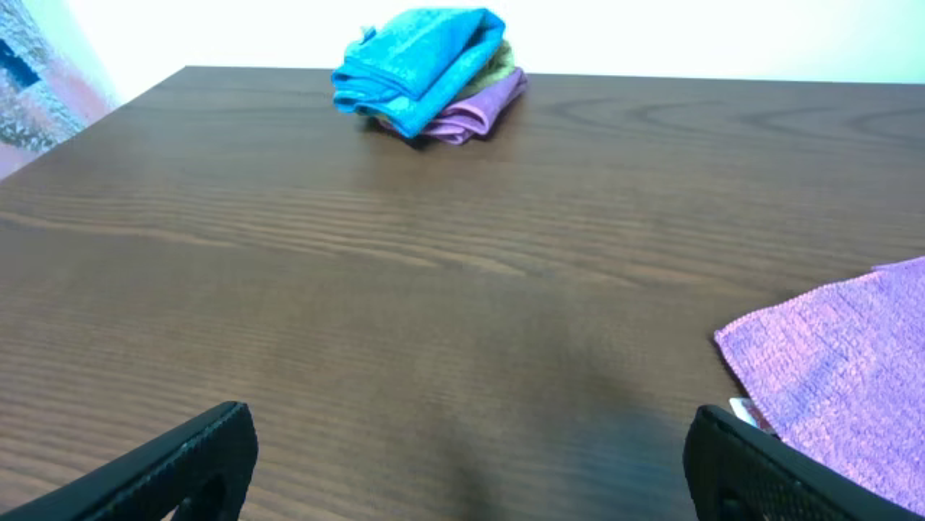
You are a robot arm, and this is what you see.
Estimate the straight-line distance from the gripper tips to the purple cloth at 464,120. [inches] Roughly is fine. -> About 15 inches
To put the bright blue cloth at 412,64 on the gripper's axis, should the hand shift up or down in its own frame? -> Up
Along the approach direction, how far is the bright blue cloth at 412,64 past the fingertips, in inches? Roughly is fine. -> About 14 inches
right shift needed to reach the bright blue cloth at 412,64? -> Nope
